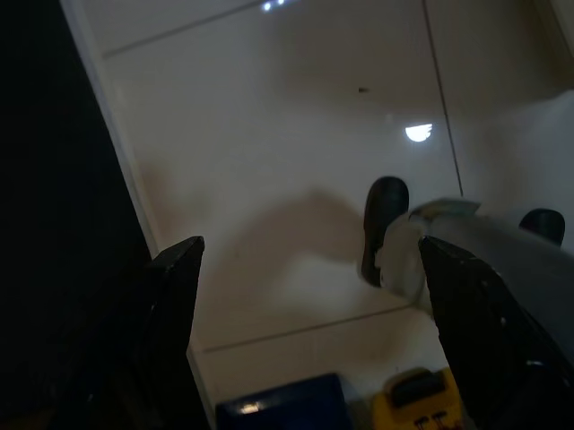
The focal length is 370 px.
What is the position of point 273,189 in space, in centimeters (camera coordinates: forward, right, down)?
(64.6, -2.9, -4.2)

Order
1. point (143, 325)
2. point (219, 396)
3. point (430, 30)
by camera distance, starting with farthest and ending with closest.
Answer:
point (219, 396) → point (430, 30) → point (143, 325)

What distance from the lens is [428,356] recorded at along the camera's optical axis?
682 millimetres

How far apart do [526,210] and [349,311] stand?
0.357m

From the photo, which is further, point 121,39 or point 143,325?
point 121,39

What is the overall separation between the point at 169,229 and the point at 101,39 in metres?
0.348

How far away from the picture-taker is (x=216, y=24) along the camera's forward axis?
60.5 centimetres

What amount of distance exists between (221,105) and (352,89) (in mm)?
225

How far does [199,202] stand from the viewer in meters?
0.661

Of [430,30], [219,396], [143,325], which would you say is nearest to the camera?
[143,325]

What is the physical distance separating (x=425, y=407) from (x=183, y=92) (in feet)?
2.309

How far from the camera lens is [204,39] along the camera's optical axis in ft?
2.002

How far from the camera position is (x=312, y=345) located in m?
0.694

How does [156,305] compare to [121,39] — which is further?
[121,39]

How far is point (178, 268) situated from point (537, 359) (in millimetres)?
78

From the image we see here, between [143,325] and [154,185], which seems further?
[154,185]

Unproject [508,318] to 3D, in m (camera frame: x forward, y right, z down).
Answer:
(0.072, 0.044, 0.021)

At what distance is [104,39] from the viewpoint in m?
0.619

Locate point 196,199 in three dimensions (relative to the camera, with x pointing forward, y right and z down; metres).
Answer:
(0.661, -0.168, -0.025)

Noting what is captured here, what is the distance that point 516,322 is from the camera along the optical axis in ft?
0.234

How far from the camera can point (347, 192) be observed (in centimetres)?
63.8

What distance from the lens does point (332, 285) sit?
0.669m

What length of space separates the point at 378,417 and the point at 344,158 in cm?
48.7
